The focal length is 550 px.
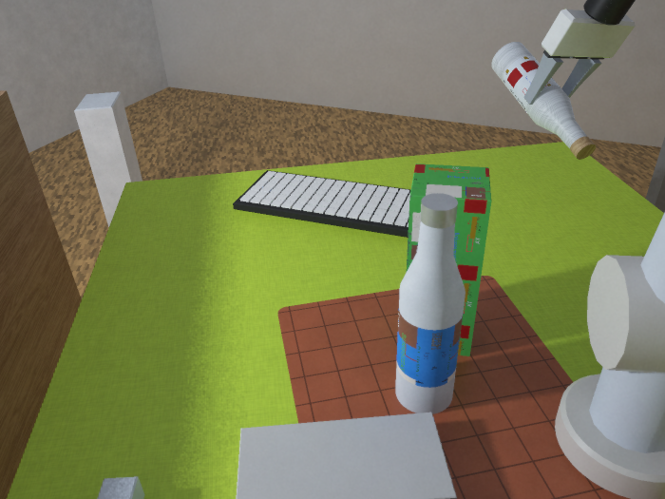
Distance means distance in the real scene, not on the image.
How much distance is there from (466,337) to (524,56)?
1.676 feet

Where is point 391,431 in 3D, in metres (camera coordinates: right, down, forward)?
(0.056, 0.170, 0.524)

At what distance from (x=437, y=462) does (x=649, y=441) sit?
0.18m

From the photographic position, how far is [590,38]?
0.77m

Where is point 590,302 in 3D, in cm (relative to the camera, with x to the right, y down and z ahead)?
(22.5, 4.6, 48.6)

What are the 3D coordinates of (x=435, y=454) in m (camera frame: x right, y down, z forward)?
(0.092, 0.184, 0.502)

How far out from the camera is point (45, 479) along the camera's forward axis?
52.0cm

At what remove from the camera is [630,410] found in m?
0.47

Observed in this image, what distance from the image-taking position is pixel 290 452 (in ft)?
1.67

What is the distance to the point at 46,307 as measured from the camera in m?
0.99

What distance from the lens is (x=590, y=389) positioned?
21.42 inches

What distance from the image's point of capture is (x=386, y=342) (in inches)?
25.82

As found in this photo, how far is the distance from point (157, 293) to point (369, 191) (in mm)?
384

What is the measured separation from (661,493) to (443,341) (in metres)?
0.22

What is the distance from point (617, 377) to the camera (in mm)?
467

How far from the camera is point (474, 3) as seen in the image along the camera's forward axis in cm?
260.7

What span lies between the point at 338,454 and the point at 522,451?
0.575 ft

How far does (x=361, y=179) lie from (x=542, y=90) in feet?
1.10
